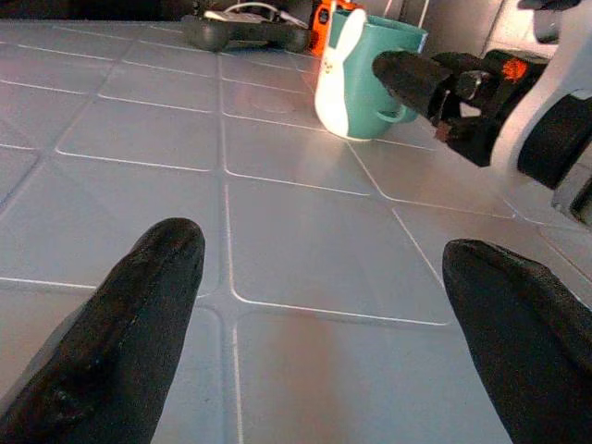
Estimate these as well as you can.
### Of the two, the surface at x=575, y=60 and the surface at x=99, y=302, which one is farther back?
The surface at x=575, y=60

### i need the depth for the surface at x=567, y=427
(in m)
About 0.061m

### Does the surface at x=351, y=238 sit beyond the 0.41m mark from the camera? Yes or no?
No

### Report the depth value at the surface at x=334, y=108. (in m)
About 0.321m

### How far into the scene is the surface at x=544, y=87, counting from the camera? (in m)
About 0.186m

